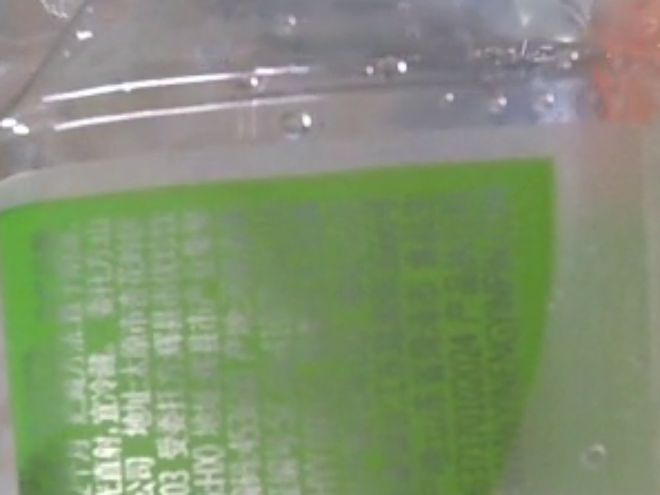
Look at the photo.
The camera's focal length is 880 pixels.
Operator: Depth reading at the surface at [54, 243]?
A) 30.9 centimetres B) 6.5 centimetres C) 18.3 centimetres D) 10.9 centimetres
Robot: B) 6.5 centimetres
Operator: How far is the surface at [216, 294] to the surface at [54, 243]?
A) 1.3 centimetres B) 2.4 centimetres C) 7.7 centimetres D) 4.3 centimetres
Robot: A) 1.3 centimetres
Operator: Find the distance between the surface at [638, 456] and the camera.
A) 4.1 centimetres B) 5.9 centimetres C) 2.8 centimetres D) 8.7 centimetres
Robot: B) 5.9 centimetres
Operator: From where this photo was taken, how far away is the surface at [287, 227]?
A) 3.9 centimetres B) 6.1 centimetres
Robot: B) 6.1 centimetres
